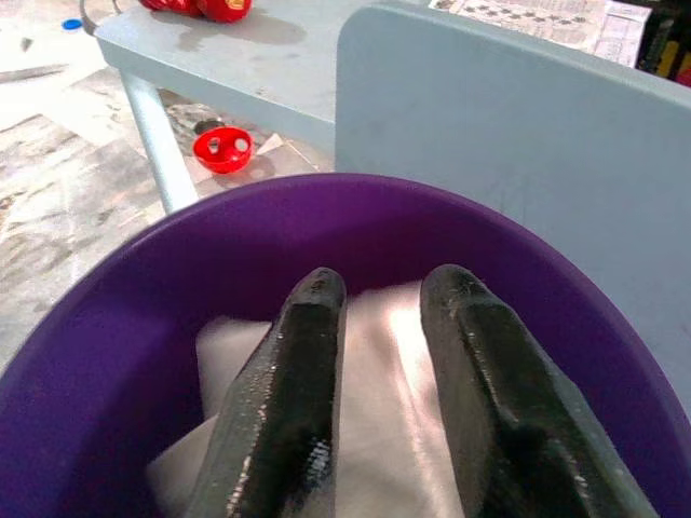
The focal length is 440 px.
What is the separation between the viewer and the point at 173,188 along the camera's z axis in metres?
0.909

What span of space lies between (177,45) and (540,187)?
0.572m

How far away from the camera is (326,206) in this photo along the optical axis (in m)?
0.274

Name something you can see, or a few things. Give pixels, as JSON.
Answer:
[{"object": "white tissue", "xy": [377, 433]}]

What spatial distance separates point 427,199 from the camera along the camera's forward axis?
26.0 cm

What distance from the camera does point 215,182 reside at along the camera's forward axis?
45.21 inches

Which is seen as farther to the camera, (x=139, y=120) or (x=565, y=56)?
(x=139, y=120)

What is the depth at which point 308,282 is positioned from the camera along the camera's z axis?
0.093 m

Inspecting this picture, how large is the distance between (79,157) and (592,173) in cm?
133.0

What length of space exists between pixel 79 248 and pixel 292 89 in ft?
2.460

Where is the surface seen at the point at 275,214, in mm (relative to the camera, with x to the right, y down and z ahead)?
(-44, -24, 271)

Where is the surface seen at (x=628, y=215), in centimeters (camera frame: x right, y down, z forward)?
(17.7, -2.3, 27.7)

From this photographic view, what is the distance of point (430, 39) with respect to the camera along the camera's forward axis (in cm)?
30.4

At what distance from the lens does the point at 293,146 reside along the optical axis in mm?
1239

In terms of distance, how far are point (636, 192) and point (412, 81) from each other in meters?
0.168

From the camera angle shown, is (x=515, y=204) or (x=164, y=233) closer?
(x=164, y=233)

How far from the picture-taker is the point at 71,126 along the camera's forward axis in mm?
1318

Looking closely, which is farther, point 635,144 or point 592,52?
point 592,52
